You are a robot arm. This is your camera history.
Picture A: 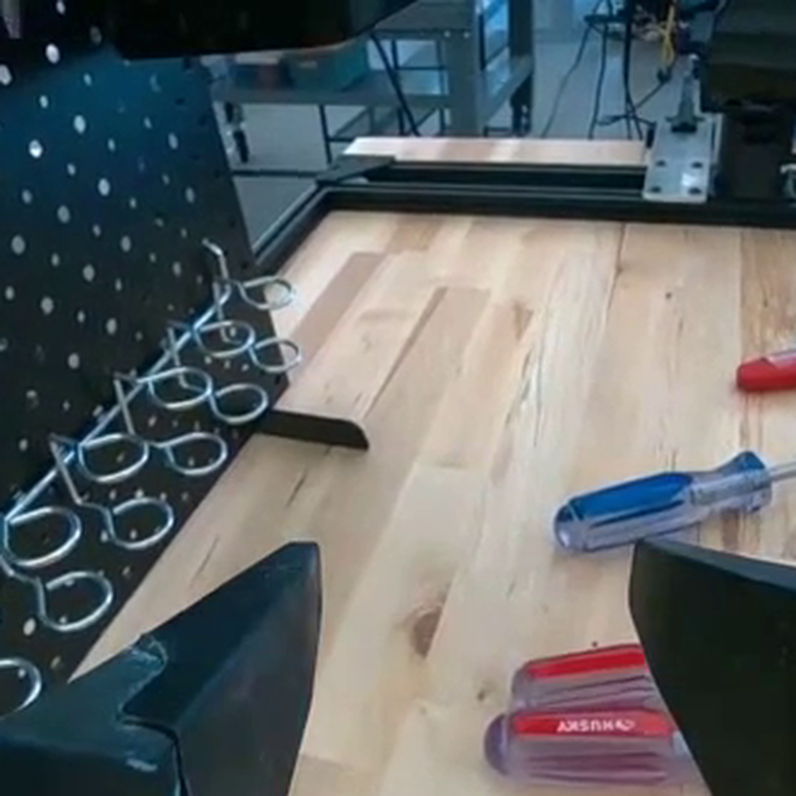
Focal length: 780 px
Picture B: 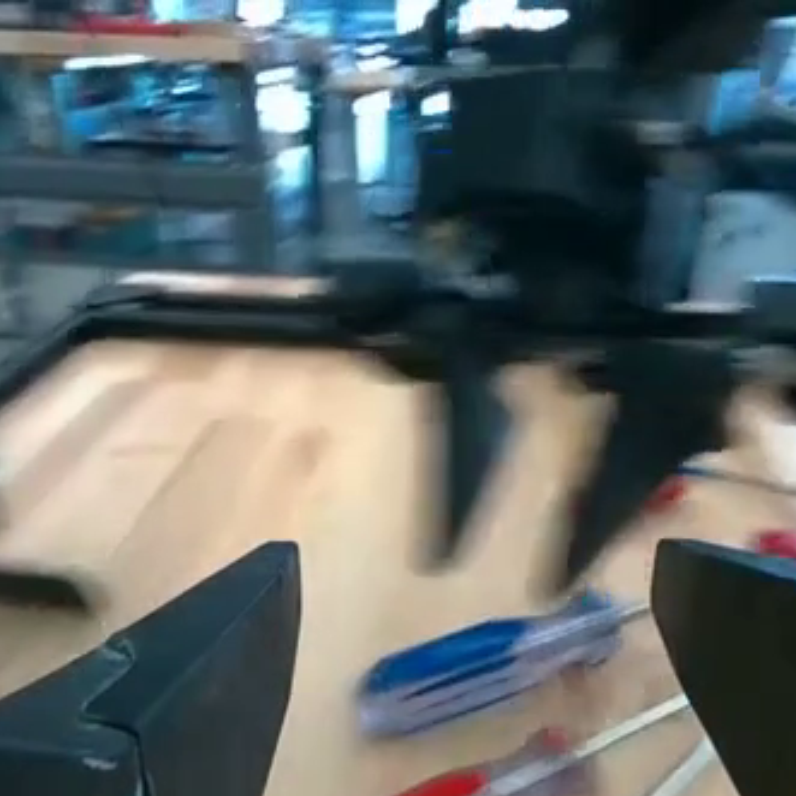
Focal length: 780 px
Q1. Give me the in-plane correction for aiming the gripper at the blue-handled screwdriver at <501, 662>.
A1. Right by 0.02 meters, down by 0.12 meters

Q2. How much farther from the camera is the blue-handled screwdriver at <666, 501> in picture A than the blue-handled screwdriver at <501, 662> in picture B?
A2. 0.09 meters

